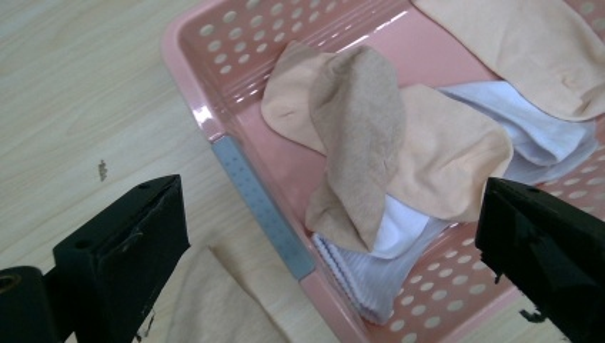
The range from the camera to the pink basket at x=264, y=206 is 15.1 centimetres.
Between pixel x=334, y=205 and pixel x=107, y=153, the one closer to the camera is pixel x=334, y=205.
Pixel x=297, y=262 is at a depth of 14.9 centimetres.
The estimated depth of pixel x=276, y=76 from the camera is 22.9 centimetres.
As the crow flies, the pink basket at x=264, y=206 to pixel x=297, y=262 is 3.1 centimetres.
The camera sees pixel x=190, y=175 at a depth of 23.4 centimetres.
